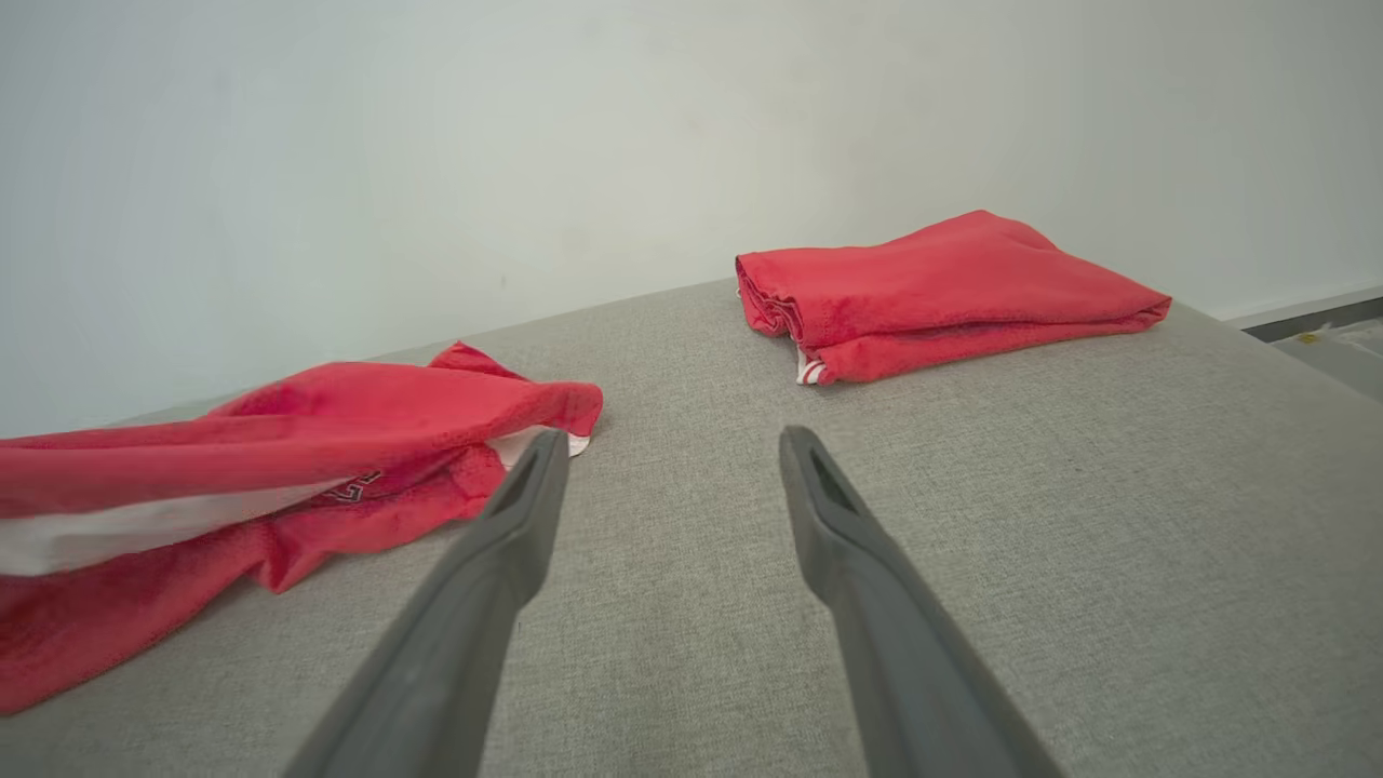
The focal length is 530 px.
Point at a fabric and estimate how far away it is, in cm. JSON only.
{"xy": [967, 290], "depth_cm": 28.0}
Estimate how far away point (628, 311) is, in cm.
41.3
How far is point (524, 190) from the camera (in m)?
0.54
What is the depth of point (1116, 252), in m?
0.64
